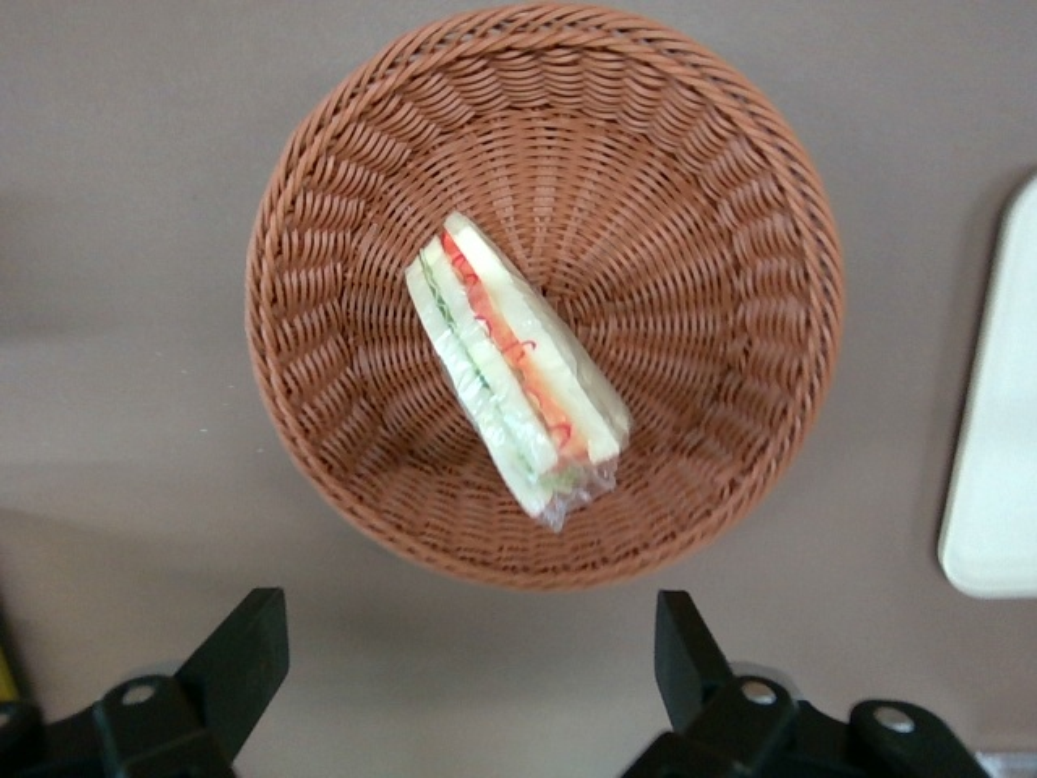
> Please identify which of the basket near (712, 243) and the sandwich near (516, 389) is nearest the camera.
the sandwich
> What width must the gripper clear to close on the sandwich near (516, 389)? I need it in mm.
approx. 57 mm
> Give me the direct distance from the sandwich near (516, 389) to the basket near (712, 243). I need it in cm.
approx. 14.2 cm
